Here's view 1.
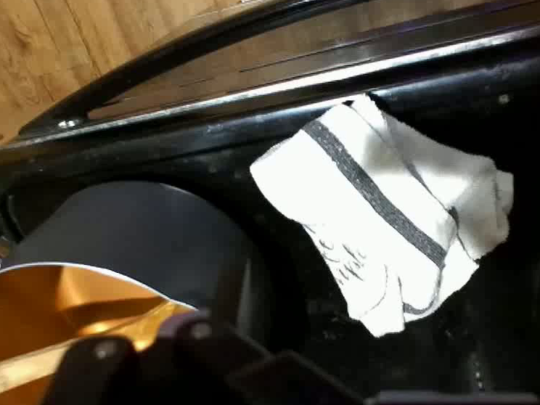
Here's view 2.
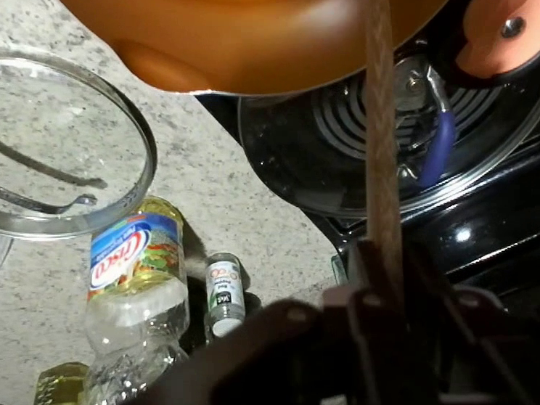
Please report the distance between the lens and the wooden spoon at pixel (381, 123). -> 17.2 cm
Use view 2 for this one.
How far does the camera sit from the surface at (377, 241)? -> 16.2 cm
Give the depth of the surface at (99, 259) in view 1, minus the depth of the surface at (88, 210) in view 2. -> -25.8 cm
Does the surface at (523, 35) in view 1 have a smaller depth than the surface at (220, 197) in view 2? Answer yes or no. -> yes
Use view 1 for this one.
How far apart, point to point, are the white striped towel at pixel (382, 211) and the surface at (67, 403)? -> 29.2 cm
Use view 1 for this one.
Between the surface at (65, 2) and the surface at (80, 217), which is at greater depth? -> the surface at (65, 2)
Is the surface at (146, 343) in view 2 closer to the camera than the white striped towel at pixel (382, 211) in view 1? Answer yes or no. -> no
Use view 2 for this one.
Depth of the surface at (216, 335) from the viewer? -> 65.3 cm
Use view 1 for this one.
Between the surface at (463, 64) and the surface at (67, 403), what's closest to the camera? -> the surface at (67, 403)
